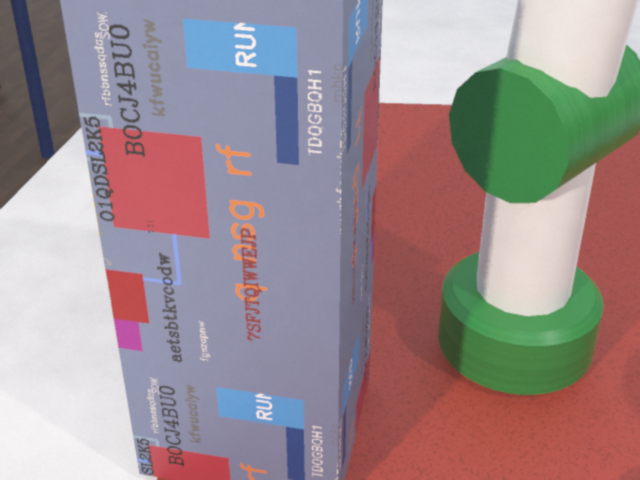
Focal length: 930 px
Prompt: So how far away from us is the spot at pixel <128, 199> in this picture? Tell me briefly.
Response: The depth is 28.6 cm.

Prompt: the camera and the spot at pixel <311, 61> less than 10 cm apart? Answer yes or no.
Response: No

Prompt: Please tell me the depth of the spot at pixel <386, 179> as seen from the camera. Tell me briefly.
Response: Close to 54.4 cm.

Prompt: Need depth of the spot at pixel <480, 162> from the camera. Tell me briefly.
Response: Estimated at 35.2 cm.

